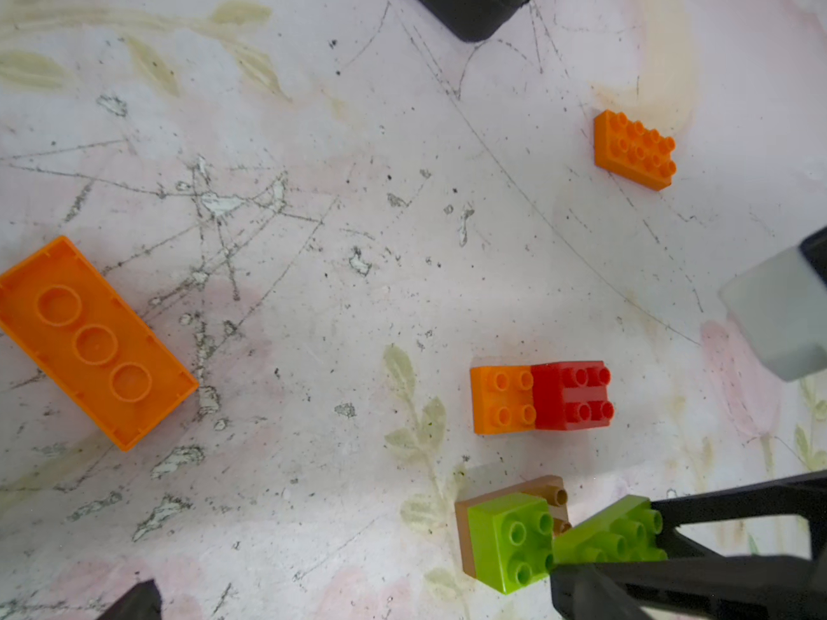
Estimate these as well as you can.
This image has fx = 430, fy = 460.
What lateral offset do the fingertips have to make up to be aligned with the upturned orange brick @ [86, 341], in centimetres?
Around 9.4 centimetres left.
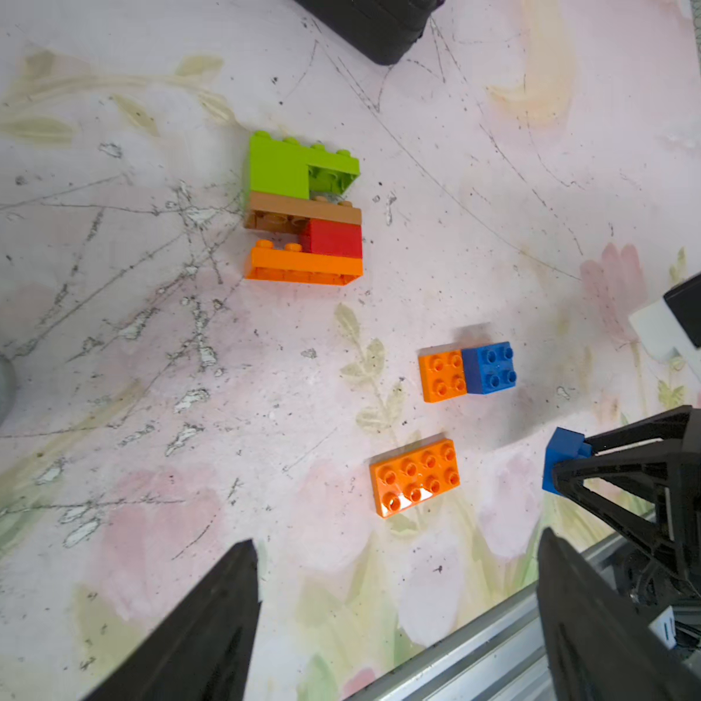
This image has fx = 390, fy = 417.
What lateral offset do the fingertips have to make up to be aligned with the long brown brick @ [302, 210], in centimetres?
Around 5.4 centimetres left.
